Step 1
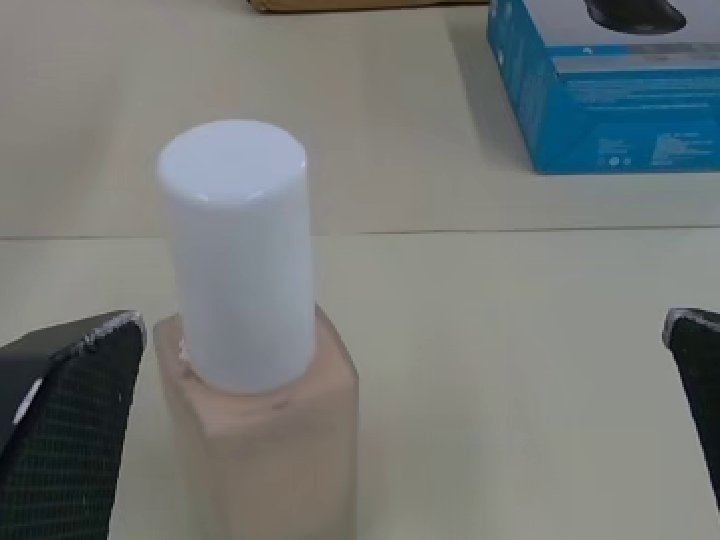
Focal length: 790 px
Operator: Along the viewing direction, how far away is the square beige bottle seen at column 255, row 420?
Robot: Looks like 0.145 m.
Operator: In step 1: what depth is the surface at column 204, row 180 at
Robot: Around 0.123 m.
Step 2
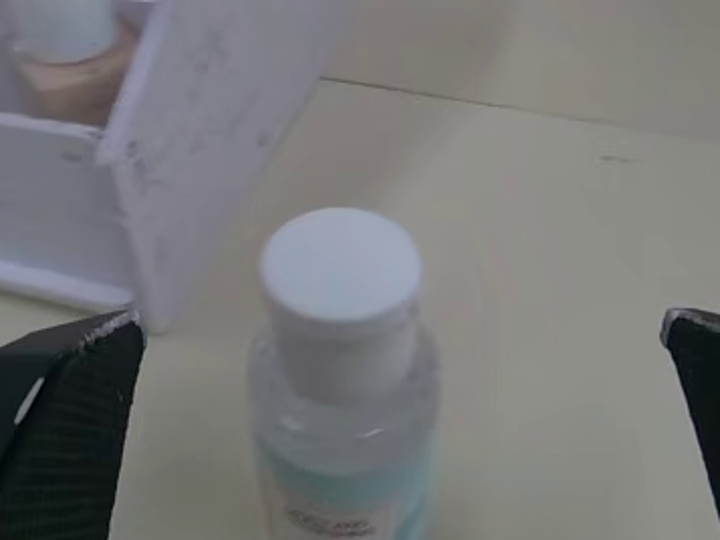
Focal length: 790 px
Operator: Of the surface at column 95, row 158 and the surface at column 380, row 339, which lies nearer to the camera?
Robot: The surface at column 380, row 339 is the nearer one.
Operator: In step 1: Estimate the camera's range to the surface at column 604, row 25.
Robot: The camera is 0.298 m from the surface at column 604, row 25.
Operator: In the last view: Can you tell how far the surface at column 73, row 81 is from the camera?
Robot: It's about 0.202 m away.
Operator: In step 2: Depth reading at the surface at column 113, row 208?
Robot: Looks like 0.200 m.
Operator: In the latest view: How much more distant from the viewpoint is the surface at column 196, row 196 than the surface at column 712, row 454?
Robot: It's 0.141 m farther away.
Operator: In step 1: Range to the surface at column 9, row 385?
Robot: It's 0.071 m away.
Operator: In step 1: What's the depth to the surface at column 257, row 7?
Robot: 0.406 m from the camera.
